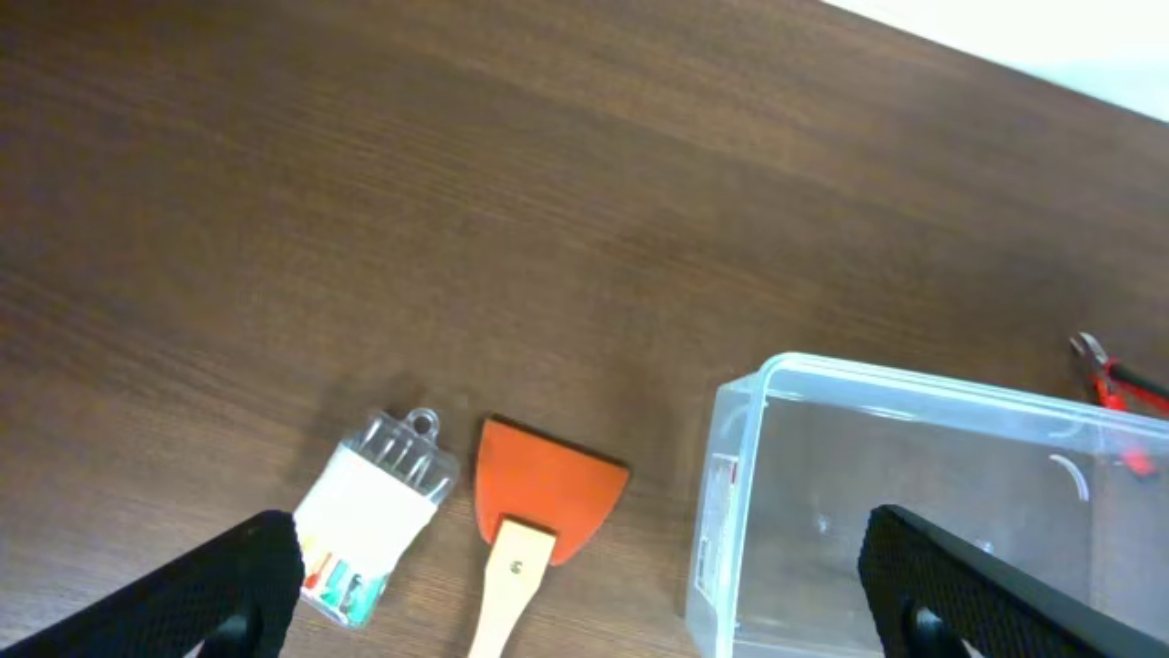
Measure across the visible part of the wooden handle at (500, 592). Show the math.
Actual size ≈ 2.7 cm
Edges: (484, 586), (527, 602)
Size in pixels = √((527 − 484)² + (602 − 586)²) = 46 px
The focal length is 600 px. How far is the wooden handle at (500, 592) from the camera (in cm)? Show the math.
Depth = focal length × actual size / size in pixels = 600 × 2.7 / 46 = 35.2 cm
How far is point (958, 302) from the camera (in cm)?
43.4
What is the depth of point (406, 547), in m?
0.344
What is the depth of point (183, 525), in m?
0.350
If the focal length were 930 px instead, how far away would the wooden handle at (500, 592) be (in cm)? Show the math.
Depth = focal length × actual size / size in pixels = 930 × 2.7 / 46 = 54.6 cm
